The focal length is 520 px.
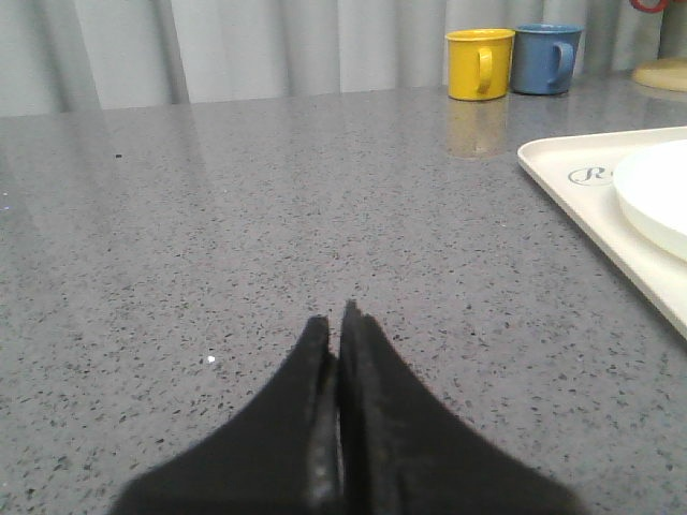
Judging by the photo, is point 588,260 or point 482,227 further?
point 482,227

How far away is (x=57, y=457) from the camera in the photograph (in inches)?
7.31

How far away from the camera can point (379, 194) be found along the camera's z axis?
377 mm

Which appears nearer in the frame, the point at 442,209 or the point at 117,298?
the point at 117,298

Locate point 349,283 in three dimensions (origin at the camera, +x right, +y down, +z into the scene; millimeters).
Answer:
(3, 26, 272)

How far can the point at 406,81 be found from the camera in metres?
0.698

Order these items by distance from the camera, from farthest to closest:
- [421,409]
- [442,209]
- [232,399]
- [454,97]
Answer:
1. [454,97]
2. [442,209]
3. [232,399]
4. [421,409]

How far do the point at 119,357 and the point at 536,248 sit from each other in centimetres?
21.8

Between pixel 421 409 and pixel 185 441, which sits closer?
pixel 421 409

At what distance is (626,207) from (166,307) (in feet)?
0.824

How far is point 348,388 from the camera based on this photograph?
10.2 centimetres

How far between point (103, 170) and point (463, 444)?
46.9 centimetres

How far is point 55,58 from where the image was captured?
0.671 m

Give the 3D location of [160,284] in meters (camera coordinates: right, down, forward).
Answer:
(-0.100, 0.028, 0.286)

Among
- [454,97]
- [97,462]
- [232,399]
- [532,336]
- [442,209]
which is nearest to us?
[97,462]

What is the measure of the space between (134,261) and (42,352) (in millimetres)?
83

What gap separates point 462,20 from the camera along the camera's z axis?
2.150 ft

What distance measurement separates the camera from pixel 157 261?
0.311m

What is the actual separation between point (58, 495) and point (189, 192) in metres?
0.263

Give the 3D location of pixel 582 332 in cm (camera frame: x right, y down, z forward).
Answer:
(10.1, 4.2, 22.6)

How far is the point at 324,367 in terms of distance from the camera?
3.88 inches

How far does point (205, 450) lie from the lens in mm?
66

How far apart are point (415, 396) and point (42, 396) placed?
0.191 m
